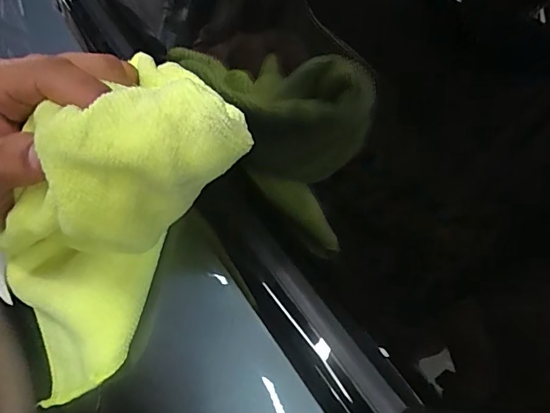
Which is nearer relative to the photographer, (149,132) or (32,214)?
(149,132)

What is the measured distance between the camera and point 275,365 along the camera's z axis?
217mm

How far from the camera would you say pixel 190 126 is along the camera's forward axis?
15.4 centimetres

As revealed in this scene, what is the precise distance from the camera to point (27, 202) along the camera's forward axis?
0.207 metres

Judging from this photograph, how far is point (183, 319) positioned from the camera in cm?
24.5

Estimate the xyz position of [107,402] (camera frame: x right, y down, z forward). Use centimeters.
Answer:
(-11.3, 13.1, 30.5)

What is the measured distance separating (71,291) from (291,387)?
131 mm

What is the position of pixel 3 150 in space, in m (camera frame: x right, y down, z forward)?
(-0.116, -0.024, 0.194)

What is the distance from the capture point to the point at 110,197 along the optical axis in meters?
0.170

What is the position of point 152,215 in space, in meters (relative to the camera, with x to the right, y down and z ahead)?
(-0.051, 0.004, 0.188)

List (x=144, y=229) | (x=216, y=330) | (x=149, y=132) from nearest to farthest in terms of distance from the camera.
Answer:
(x=149, y=132) < (x=144, y=229) < (x=216, y=330)

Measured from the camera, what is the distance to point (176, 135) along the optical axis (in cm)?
15.5

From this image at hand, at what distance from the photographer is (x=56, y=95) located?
0.194m

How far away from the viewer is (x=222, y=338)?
0.768 ft

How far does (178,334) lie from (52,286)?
0.080m

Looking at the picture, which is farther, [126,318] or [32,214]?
[126,318]

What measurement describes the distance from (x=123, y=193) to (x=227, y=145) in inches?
1.81

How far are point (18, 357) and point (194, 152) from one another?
10.03 inches

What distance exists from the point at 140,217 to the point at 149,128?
0.045m

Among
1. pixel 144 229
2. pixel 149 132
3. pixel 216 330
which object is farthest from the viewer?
pixel 216 330

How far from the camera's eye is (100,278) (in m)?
0.243

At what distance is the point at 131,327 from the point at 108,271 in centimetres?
3.3

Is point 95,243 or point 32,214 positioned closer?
point 32,214
